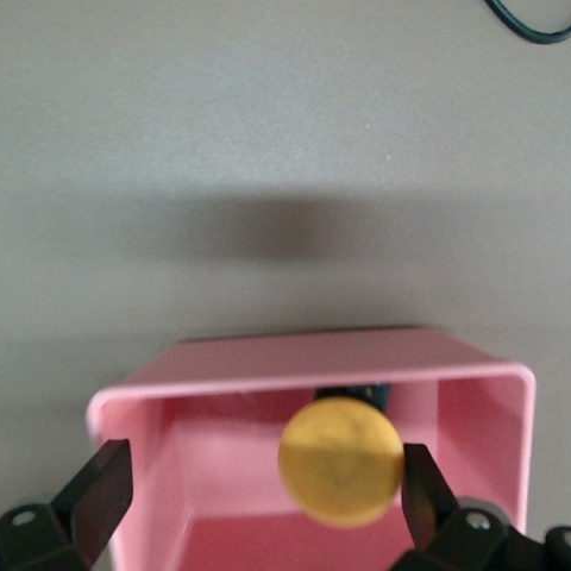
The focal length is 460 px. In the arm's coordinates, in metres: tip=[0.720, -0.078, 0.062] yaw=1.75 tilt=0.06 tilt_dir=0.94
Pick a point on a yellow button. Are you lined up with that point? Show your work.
Yellow button: pixel (340, 463)
Going straight down, the gripper lands at: (272, 393)
Offset right in the image ≈ 0.021 m
Offset up in the image ≈ 0.011 m (measured in the arm's xy plane; from this camera angle, the point appears below the landing spot)
Image right, in the arm's axes = (cos(yaw), sin(yaw)) = (cos(1.75), sin(1.75)) = (-0.178, 0.984)
Image up, in the arm's axes = (-sin(yaw), cos(yaw)) = (-0.984, -0.178)
Move = offset right · image right + offset up · image up = 0.021 · (-0.178, 0.984) + 0.011 · (-0.984, -0.178) = (-0.015, 0.019) m
Target = tip + move = (0.720, -0.078) + (-0.015, 0.019) = (0.705, -0.059) m
Length of the move = √((-0.015)² + 0.019²) = 0.024 m
Lined up (within 0.02 m)? 0.024 ≥ 0.02, so no
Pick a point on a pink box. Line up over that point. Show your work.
Pink box: pixel (311, 352)
Going straight down, the gripper lands at: (272, 393)
Offset right in the image ≈ 0.017 m
Offset up in the image ≈ 0.031 m
Image right, in the arm's axes = (cos(yaw), sin(yaw)) = (cos(1.75), sin(1.75)) = (-0.178, 0.984)
Image up, in the arm's axes = (-sin(yaw), cos(yaw)) = (-0.984, -0.178)
Move = offset right · image right + offset up · image up = 0.017 · (-0.178, 0.984) + 0.031 · (-0.984, -0.178) = (-0.034, 0.011) m
Target = tip + move = (0.720, -0.078) + (-0.034, 0.011) = (0.686, -0.067) m
Length of the move = √((-0.034)² + 0.011²) = 0.036 m
Lined up before moving (within 0.02 m)? 0.036 ≥ 0.02, so no
